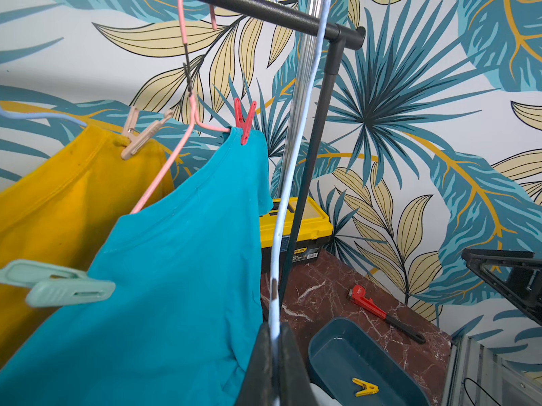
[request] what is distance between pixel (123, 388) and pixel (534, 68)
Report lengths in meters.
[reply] 0.793
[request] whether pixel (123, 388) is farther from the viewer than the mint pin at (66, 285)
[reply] yes
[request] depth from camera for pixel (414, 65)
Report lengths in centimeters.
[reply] 56.1
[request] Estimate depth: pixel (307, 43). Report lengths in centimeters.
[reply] 71.5
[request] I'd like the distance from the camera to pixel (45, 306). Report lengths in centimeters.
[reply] 12.3
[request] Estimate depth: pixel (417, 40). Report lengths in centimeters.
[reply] 54.2
